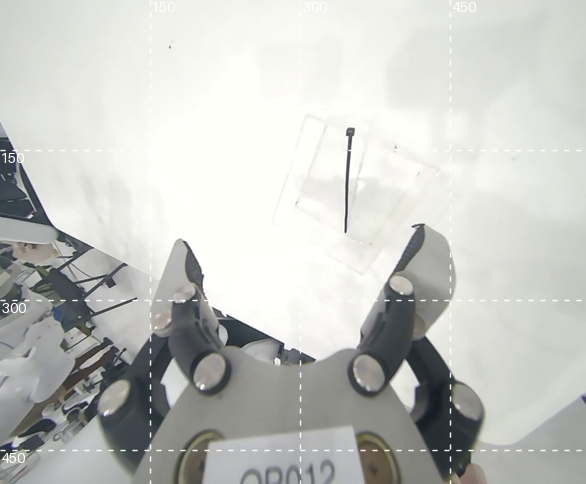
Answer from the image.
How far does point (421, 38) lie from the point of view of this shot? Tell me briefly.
Approximately 13.3 cm.
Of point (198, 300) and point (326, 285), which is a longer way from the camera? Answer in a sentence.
Point (326, 285) is the farther one.
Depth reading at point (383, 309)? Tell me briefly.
7.1 cm or so.
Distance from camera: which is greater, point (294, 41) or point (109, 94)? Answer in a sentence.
My answer is point (109, 94).
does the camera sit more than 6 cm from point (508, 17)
Yes.
